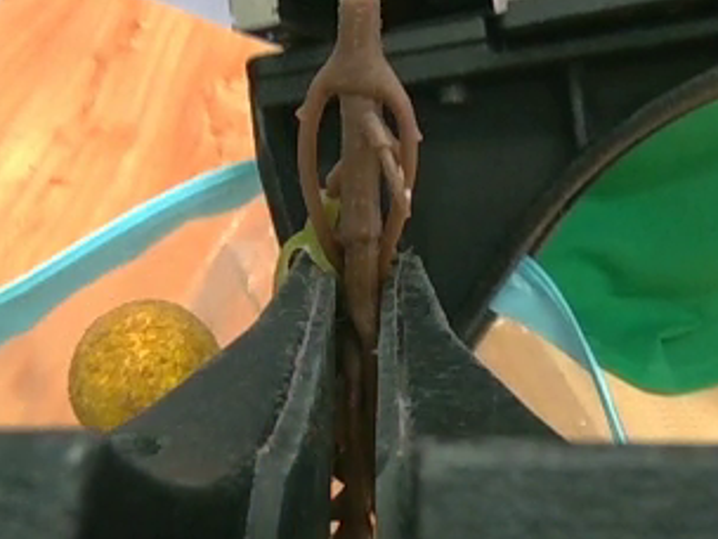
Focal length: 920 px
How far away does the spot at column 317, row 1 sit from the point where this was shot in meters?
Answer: 0.159 meters.
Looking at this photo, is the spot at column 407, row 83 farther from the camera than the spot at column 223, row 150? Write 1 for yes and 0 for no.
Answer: 0
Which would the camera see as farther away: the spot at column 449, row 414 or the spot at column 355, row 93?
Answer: The spot at column 355, row 93.
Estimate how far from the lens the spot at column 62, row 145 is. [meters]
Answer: 0.532 meters.
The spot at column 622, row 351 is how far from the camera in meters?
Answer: 0.587 meters.
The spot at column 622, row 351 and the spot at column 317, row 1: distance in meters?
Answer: 0.472 meters.
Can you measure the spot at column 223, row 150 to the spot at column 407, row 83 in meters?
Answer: 0.434 meters.
